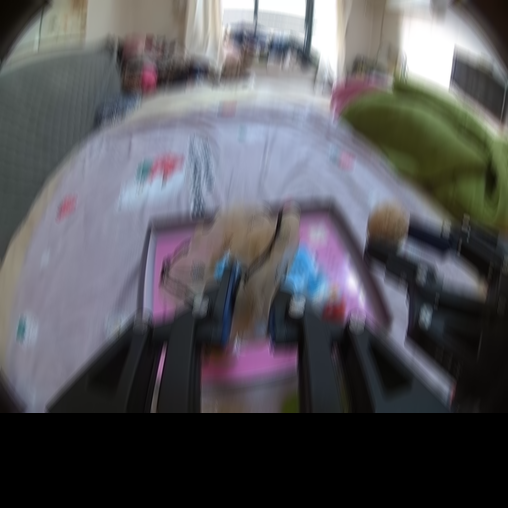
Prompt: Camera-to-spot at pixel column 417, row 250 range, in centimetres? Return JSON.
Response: {"value_cm": 27.2}

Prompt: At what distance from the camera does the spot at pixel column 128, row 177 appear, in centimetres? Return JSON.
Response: {"value_cm": 37.8}

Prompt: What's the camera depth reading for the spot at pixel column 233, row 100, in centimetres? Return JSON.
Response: {"value_cm": 84.7}

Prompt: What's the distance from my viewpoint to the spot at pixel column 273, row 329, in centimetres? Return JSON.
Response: {"value_cm": 7.2}

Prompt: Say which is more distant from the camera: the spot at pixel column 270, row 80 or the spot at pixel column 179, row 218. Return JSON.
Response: {"value": "spot at pixel column 270, row 80"}

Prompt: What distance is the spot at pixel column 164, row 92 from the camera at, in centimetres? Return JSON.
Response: {"value_cm": 108.4}

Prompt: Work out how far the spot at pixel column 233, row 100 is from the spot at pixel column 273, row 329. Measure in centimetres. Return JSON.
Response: {"value_cm": 100.4}

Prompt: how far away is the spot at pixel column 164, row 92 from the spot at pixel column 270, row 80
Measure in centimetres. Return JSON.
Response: {"value_cm": 165.1}

